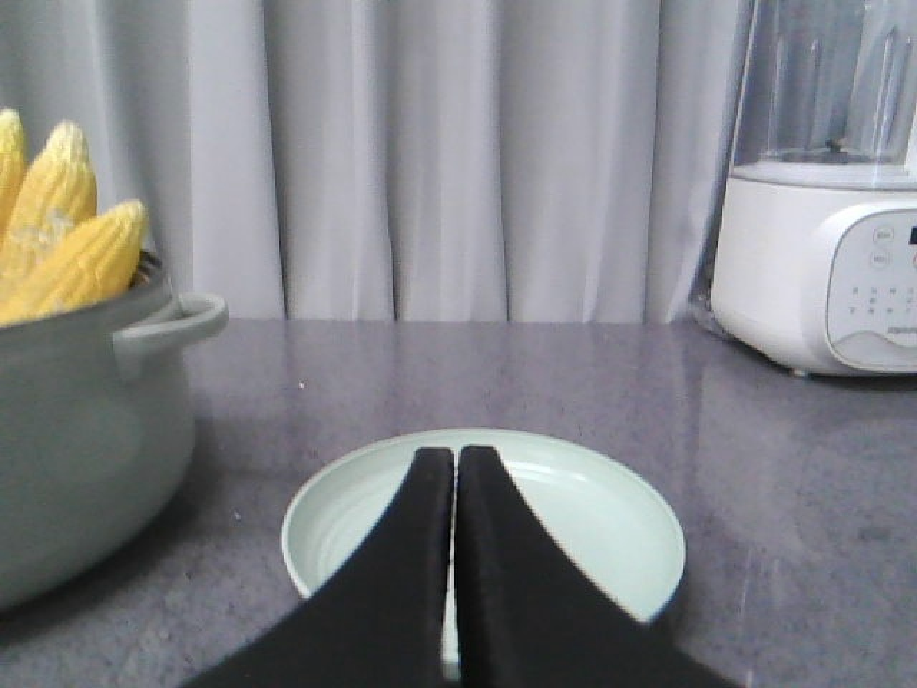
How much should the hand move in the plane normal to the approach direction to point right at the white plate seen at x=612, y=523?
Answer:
The gripper should go 84 mm to the right and 166 mm down.
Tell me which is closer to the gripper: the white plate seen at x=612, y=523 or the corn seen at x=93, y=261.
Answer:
That would be the white plate.
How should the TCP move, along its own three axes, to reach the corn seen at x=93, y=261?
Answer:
Measured from the fingertips in the gripper's frame, the corn seen at x=93, y=261 lies 196 mm to the left, 40 mm down and 279 mm forward.
